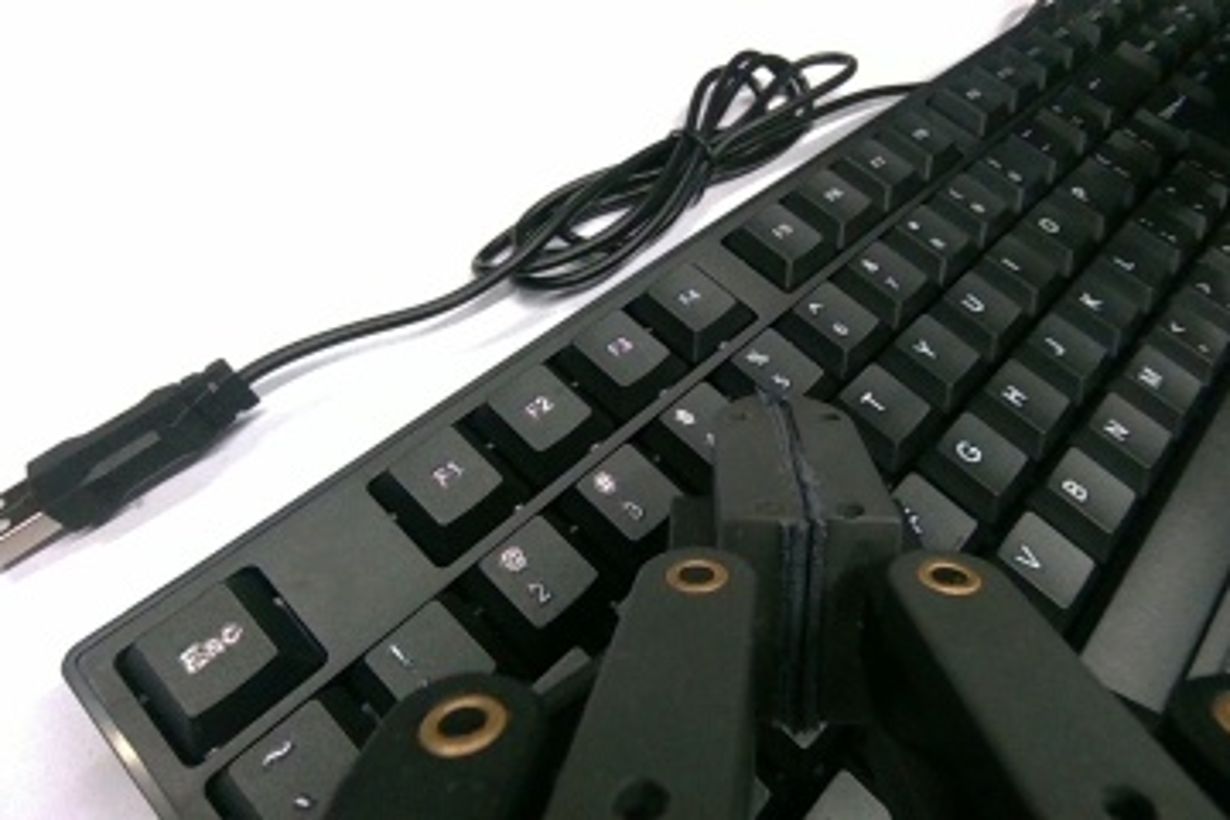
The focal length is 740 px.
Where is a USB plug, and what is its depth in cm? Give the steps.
Location: (104, 466)
Edge pixels: (94, 432), (130, 498)
Apparent size = √((130 - 94)² + (498 - 432)²) = 75 px
Physical size ≈ 1.2 cm
Distance = focal length · physical size / apparent size = 740 · 1.2 / 75 = 11.8 cm
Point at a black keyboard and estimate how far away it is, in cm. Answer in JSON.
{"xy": [1071, 295], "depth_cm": 16.5}
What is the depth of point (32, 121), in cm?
17.8
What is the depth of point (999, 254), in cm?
16.8
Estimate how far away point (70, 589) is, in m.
0.12
